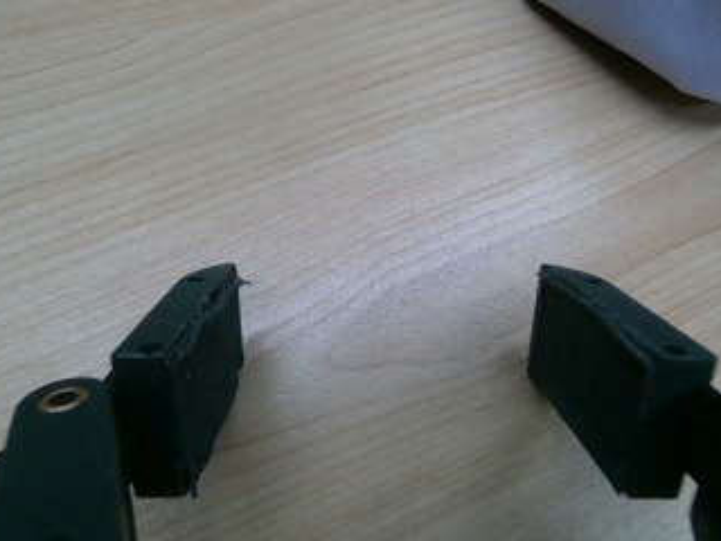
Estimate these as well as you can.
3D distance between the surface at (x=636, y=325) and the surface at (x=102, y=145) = 138 millimeters
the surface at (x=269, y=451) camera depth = 99 millimeters
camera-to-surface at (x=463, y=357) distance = 111 millimeters
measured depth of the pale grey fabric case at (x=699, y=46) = 143 millimeters
